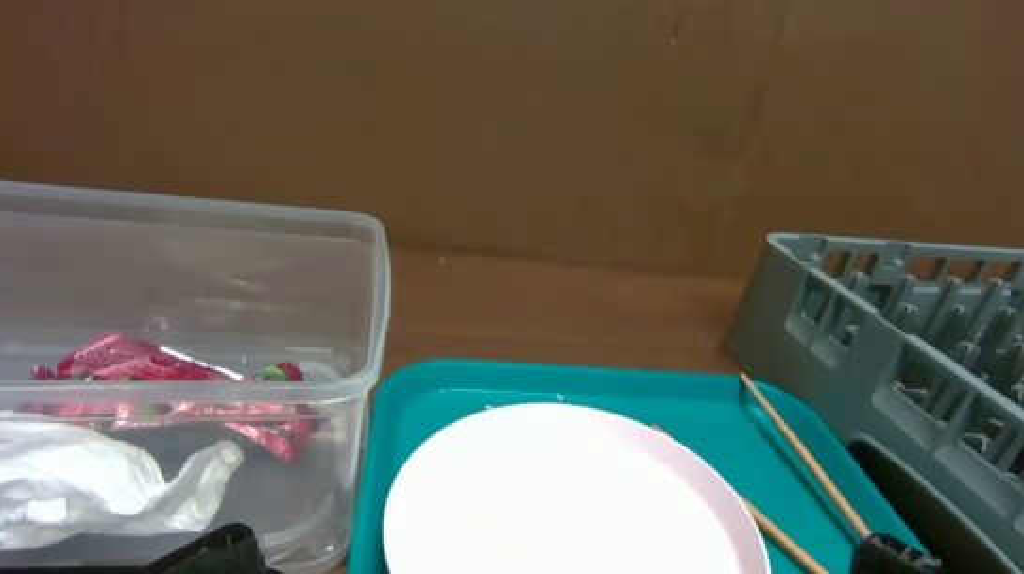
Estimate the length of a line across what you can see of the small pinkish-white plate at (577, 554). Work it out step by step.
Real size ≈ 18.3 cm
Edge pixels: (384, 541), (762, 541)
Size in the image = 762 - 384 = 378 px
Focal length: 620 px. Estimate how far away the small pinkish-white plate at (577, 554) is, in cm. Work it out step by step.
Distance from the camera = focal length × real size / size in the image = 620 × 18.3 / 378 = 30.0 cm
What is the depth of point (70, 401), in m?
0.213
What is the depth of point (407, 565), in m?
0.263
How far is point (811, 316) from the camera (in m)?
0.451
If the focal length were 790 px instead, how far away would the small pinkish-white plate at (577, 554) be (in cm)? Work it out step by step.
Distance from the camera = focal length × real size / size in the image = 790 × 18.3 / 378 = 38.2 cm
